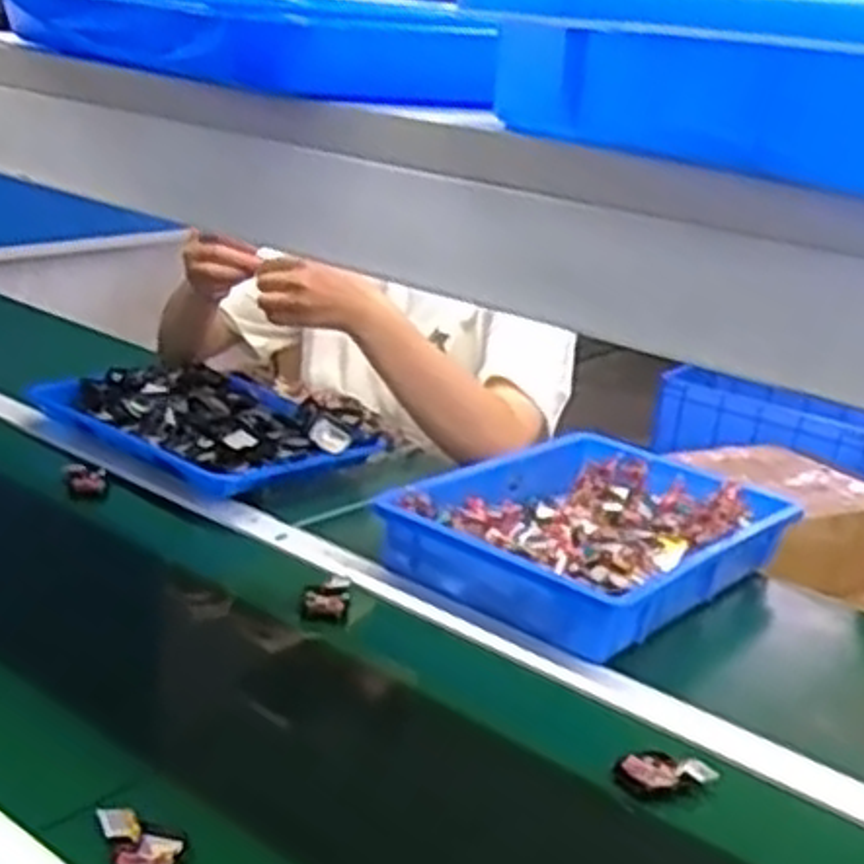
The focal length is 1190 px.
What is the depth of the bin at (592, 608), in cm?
109.5
